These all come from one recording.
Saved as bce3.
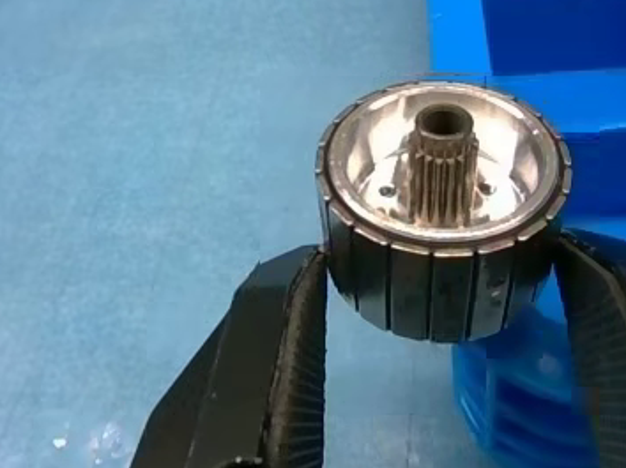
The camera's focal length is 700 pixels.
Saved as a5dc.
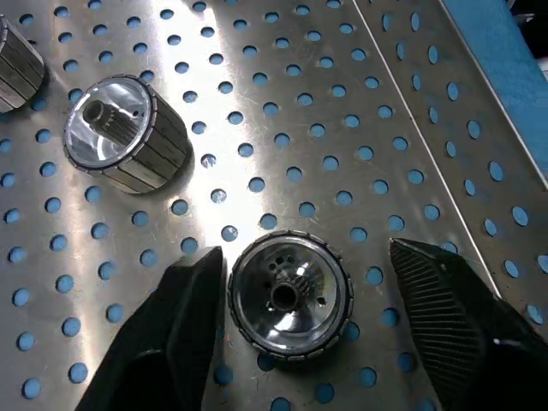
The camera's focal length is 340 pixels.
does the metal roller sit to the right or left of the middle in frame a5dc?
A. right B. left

B.

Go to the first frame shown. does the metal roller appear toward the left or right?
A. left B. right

B.

